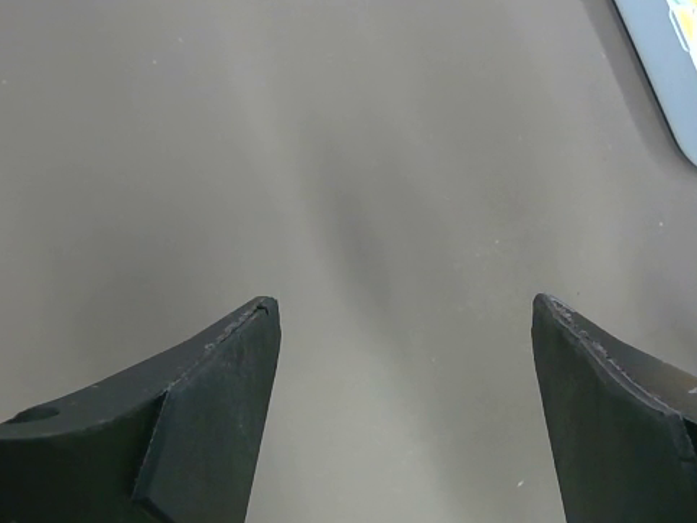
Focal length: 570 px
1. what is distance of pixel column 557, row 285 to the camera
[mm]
The camera is 314 millimetres from pixel column 557, row 285.
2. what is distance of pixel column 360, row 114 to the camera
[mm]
The camera is 303 millimetres from pixel column 360, row 114.
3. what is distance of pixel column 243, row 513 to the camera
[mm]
The camera is 124 millimetres from pixel column 243, row 513.
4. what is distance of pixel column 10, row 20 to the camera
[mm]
The camera is 282 millimetres from pixel column 10, row 20.
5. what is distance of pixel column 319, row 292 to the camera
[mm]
The camera is 295 millimetres from pixel column 319, row 292.
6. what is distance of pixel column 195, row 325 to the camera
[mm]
The camera is 286 millimetres from pixel column 195, row 325.
